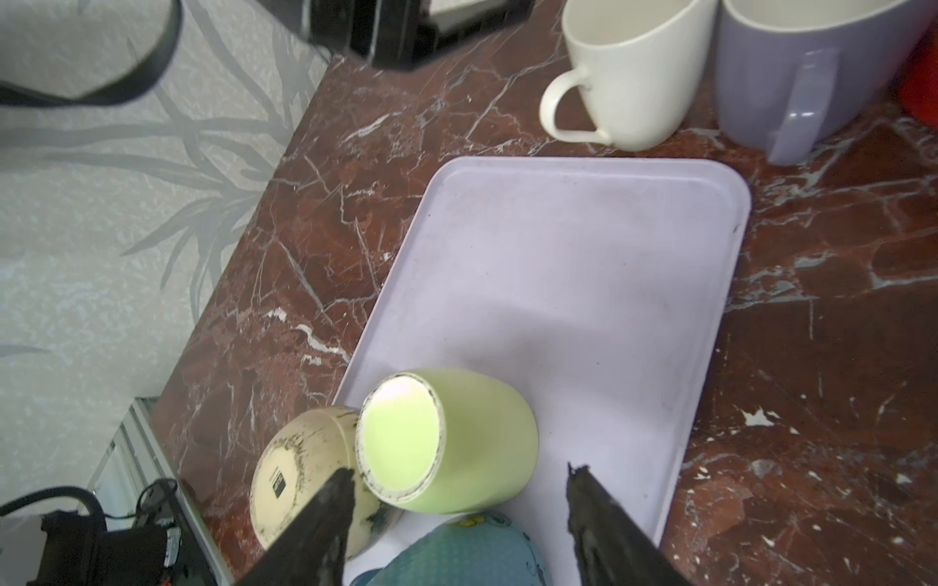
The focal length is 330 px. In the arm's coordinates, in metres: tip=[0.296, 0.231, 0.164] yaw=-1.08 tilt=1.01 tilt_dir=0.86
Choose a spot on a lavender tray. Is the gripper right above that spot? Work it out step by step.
Lavender tray: at (558, 264)
Spot straight below the gripper: (573, 471)
Offset right in the picture ≈ 0.011 m (measured parallel to the ground, though from here the point appears left of the landing spot)
Offset up in the picture ≈ 0.139 m
Picture right, in the arm's axes = (cos(yaw), sin(yaw)) = (cos(-1.08), sin(-1.08)) = (0.471, -0.882)
Picture up, in the arm's axes = (-sin(yaw), cos(yaw)) = (0.882, 0.471)
Move = offset right · picture right + offset up · picture up = 0.011 · (0.471, -0.882) + 0.139 · (0.882, 0.471) = (0.128, 0.056) m
Target = tip + move = (0.296, 0.231) + (0.128, 0.056) = (0.424, 0.287) m
Length of the move = √(0.128² + 0.056²) = 0.140 m
Lined up (within 0.02 m)? 0.140 ≥ 0.02, so no
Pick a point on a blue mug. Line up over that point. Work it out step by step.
Blue mug: at (467, 553)
Spot straight below the gripper: (573, 471)
Offset right in the picture ≈ -0.045 m
Offset up in the picture ≈ -0.034 m
Picture right, in the arm's axes = (cos(yaw), sin(yaw)) = (cos(-1.08), sin(-1.08)) = (0.471, -0.882)
Picture up, in the arm's axes = (-sin(yaw), cos(yaw)) = (0.882, 0.471)
Move = offset right · picture right + offset up · picture up = -0.045 · (0.471, -0.882) + (-0.034) · (0.882, 0.471) = (-0.051, 0.024) m
Target = tip + move = (0.296, 0.231) + (-0.051, 0.024) = (0.245, 0.255) m
Length of the move = √((-0.051)² + 0.024²) = 0.056 m
Already lined up (within 0.02 m)? 0.056 ≥ 0.02, so no
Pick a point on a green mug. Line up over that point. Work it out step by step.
Green mug: at (457, 441)
Spot straight below the gripper: (573, 471)
Offset right in the picture ≈ -0.032 m
Offset up in the picture ≈ 0.015 m
Picture right, in the arm's axes = (cos(yaw), sin(yaw)) = (cos(-1.08), sin(-1.08)) = (0.471, -0.882)
Picture up, in the arm's axes = (-sin(yaw), cos(yaw)) = (0.882, 0.471)
Move = offset right · picture right + offset up · picture up = -0.032 · (0.471, -0.882) + 0.015 · (0.882, 0.471) = (-0.002, 0.035) m
Target = tip + move = (0.296, 0.231) + (-0.002, 0.035) = (0.294, 0.266) m
Length of the move = √((-0.002)² + 0.035²) = 0.035 m
Already lined up (within 0.02 m)? 0.035 ≥ 0.02, so no
